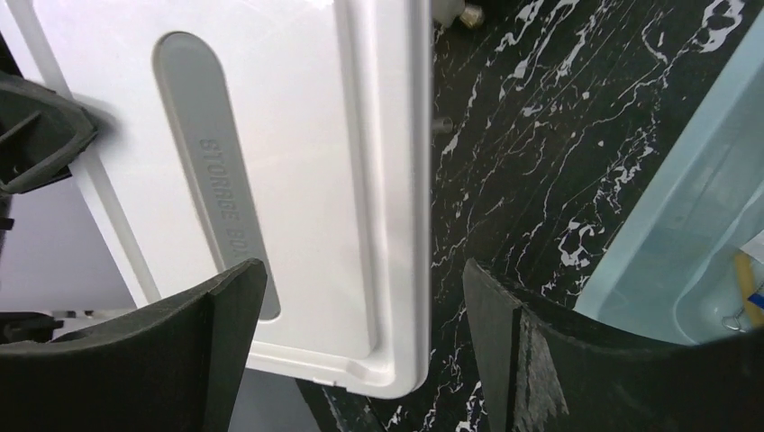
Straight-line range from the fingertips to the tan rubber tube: 11 inches.
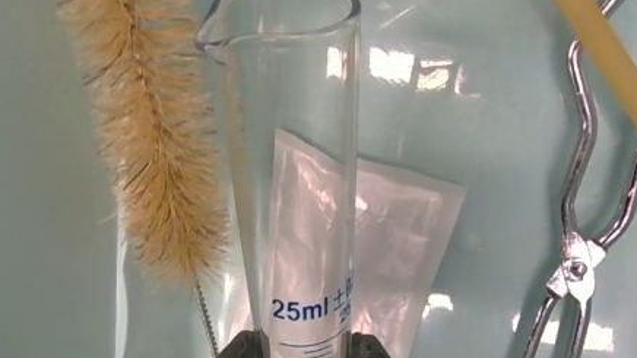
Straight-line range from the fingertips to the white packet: 2 inches.
